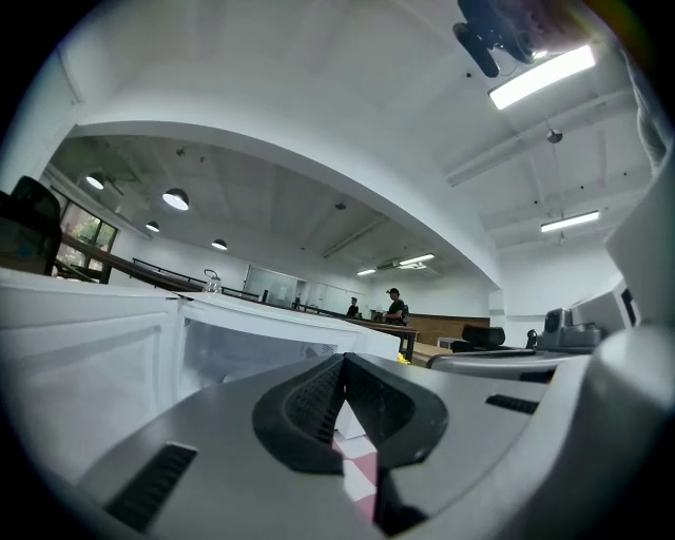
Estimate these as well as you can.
Input: How far away from the viewer does point column 449, row 184 sit?
A. 1.17 m
B. 2.27 m
Output: B
Input: How far away does point column 280, row 264 sit from the point where this was shot?
A. 10.60 m
B. 1.39 m
C. 5.38 m
D. 2.74 m
Output: C
Input: Is point column 208, row 222 nearer to the camera than point column 203, row 362, or the other way round?
A. point column 208, row 222
B. point column 203, row 362
Output: B
Input: Point column 191, row 297 vs point column 332, row 242: is the first one farther from the camera?
A. No
B. Yes
Output: A
Input: What distance separates point column 231, row 207 from the camera?
A. 2.07 m
B. 3.96 m
C. 1.08 m
Output: B
Input: What's the 3D distance point column 191, row 297 to point column 208, row 222?
A. 6.29 m
B. 3.11 m
Output: A
